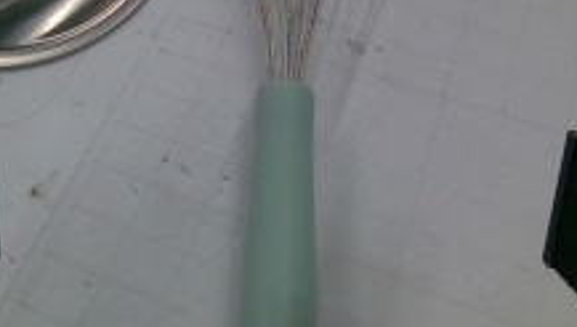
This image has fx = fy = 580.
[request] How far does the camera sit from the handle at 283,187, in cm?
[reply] 20.2cm
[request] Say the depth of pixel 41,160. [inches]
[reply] 8.8in
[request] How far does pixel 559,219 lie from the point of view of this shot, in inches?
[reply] 3.9in
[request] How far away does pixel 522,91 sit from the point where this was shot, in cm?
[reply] 24.8cm
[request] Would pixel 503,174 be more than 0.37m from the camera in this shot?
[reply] No
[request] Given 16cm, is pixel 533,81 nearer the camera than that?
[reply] No
